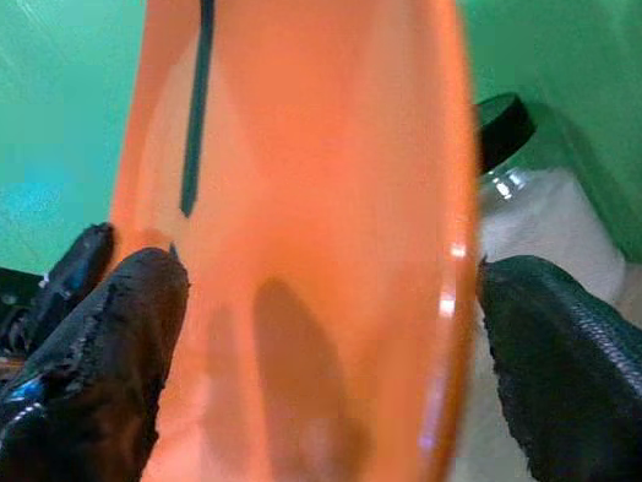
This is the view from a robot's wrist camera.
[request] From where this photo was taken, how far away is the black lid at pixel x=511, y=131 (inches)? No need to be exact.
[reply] ~13 in
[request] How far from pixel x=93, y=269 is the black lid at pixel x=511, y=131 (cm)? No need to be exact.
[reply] ~27 cm
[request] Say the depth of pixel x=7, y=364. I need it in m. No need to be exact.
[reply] ~0.24 m
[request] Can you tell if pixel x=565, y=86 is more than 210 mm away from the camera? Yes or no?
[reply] yes
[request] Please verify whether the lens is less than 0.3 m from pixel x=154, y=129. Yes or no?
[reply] yes
